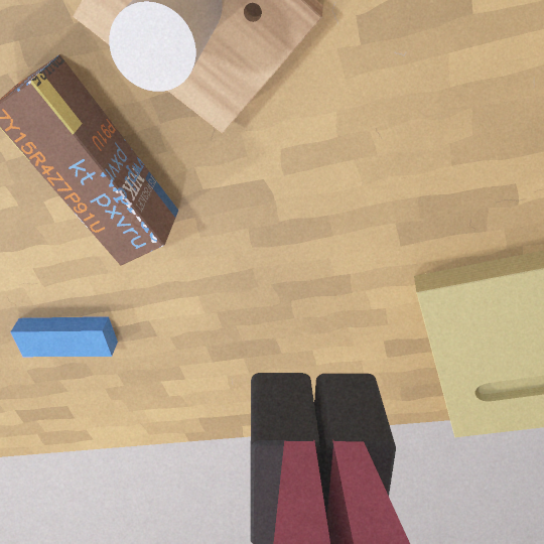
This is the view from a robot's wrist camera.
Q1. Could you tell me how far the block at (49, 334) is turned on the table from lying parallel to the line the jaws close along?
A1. Approximately 8 degrees

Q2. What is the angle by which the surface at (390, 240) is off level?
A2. Approximately 0 degrees

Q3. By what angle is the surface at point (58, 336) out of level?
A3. Approximately 1 degree

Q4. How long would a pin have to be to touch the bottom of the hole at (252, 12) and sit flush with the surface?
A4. Approximately 8 millimeters

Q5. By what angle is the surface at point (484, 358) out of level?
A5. Approximately 0 degrees

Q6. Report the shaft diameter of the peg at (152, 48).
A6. Approximately 30 millimeters

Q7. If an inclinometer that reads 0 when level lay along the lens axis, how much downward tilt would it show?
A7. Approximately 52 degrees

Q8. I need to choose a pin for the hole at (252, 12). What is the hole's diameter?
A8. Approximately 8 millimeters

